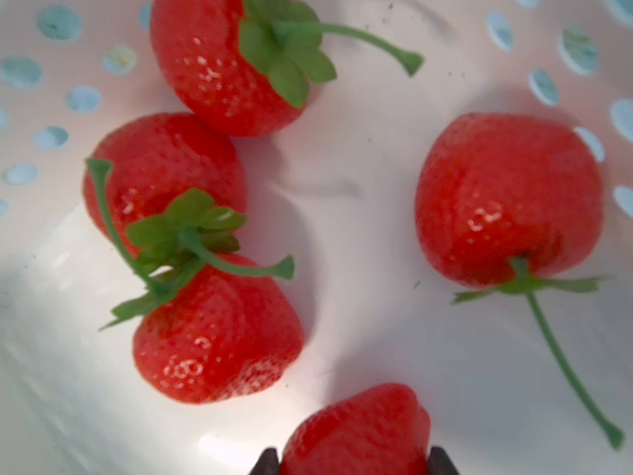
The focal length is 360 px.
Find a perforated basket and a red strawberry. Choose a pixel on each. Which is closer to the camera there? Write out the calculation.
Perforated basket: at (0, 466), depth ≈ 13.0 cm
Red strawberry: at (166, 153), depth ≈ 9.0 cm
Comparison: 9.0 < 13.0
Closer: red strawberry
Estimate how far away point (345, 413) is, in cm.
9.0
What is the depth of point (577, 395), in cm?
10.4
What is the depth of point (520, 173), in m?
0.073
